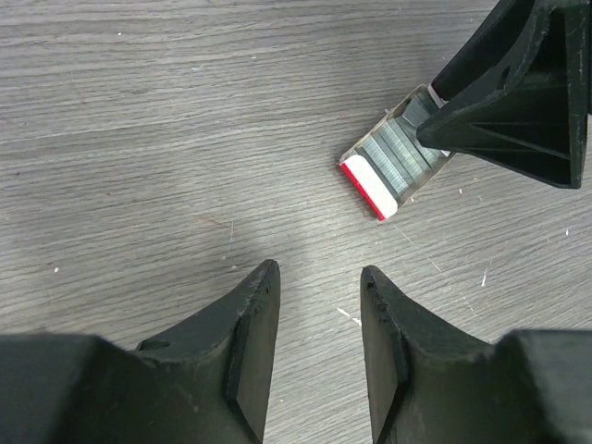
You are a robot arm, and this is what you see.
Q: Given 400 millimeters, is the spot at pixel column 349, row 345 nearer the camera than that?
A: yes
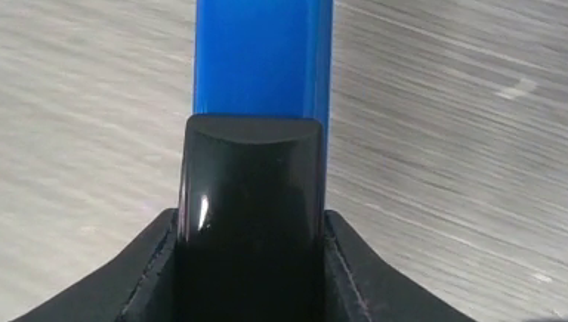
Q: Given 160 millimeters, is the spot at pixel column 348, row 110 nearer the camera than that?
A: no
